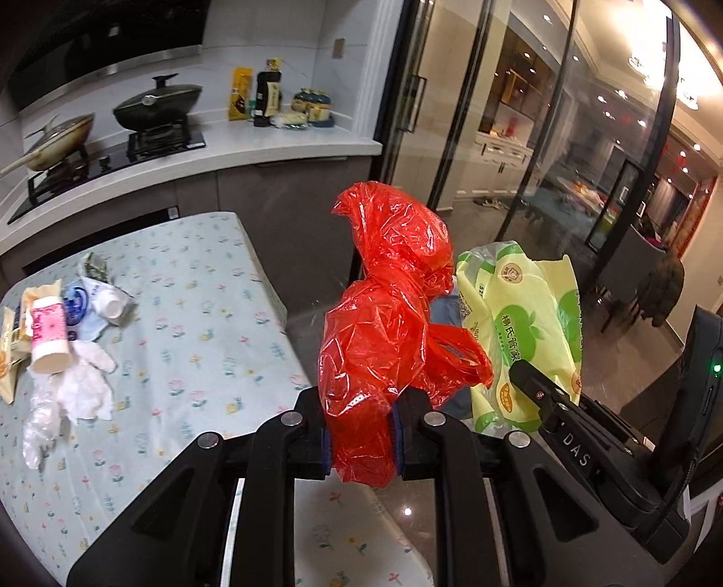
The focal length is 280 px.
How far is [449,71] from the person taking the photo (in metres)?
0.625

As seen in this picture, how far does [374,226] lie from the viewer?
5.85 inches

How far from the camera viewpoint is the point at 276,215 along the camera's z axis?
820mm

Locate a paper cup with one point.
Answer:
(48, 339)

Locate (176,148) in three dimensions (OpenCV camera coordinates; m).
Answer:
(-0.530, -0.412, 0.584)

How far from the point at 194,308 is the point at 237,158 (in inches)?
19.23

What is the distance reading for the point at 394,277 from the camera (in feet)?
0.420

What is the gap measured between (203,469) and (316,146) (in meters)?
0.823

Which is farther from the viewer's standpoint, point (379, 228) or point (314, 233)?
point (314, 233)

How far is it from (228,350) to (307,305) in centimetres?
95.3

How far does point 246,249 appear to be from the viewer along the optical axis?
16.58 inches

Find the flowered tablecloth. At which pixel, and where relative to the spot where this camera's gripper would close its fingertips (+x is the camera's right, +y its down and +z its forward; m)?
(190, 289), offset (-0.241, -0.040, 0.207)

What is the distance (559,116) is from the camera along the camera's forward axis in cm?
39.5

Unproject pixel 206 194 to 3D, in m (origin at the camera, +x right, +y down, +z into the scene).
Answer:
(-0.425, -0.269, 0.638)

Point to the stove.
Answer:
(118, 149)

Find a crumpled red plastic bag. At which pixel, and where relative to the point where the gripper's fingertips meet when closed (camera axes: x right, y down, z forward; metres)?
(389, 316), offset (0.011, -0.025, -0.019)

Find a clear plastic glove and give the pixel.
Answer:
(41, 429)

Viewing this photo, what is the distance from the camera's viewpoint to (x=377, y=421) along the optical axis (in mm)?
87

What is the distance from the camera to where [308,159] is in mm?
749

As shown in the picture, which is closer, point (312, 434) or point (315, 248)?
point (312, 434)

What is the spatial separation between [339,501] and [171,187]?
2.479ft

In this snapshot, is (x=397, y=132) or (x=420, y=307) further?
(x=397, y=132)
